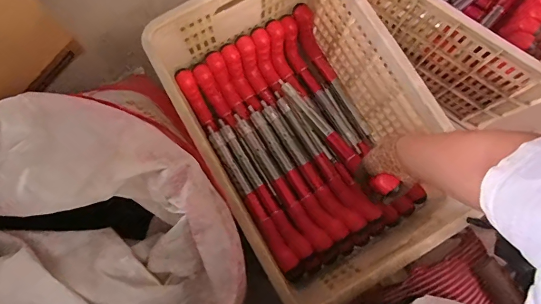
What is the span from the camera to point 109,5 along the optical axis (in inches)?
37.41

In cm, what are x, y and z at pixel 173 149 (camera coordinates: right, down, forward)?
(-13.5, -0.4, 52.2)

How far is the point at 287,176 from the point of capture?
2.552 ft

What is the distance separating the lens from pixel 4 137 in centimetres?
50.1

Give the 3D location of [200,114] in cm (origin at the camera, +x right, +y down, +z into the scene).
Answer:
(-15.4, -8.2, 81.9)

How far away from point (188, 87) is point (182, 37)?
0.126 meters

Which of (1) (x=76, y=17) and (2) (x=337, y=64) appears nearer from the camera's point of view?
(2) (x=337, y=64)

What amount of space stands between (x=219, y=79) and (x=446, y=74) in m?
0.475

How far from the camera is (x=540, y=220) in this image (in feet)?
0.851

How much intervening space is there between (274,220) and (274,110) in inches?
9.06

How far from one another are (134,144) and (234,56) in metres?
0.355

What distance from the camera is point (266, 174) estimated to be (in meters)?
0.779

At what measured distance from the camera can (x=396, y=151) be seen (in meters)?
0.595

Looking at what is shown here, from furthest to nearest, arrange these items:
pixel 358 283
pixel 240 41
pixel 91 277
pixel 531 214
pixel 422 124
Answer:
1. pixel 240 41
2. pixel 422 124
3. pixel 358 283
4. pixel 91 277
5. pixel 531 214

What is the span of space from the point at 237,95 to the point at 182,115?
272mm

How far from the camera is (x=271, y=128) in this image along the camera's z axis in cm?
79.6

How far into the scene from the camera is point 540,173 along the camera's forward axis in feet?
0.954

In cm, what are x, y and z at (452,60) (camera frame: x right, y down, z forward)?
(35.2, -17.9, 72.9)

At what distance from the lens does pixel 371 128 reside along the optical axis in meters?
0.834

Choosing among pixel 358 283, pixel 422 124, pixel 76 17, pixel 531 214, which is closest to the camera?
pixel 531 214

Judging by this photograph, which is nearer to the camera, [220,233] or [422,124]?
[220,233]

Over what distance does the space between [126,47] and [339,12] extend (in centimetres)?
55.5
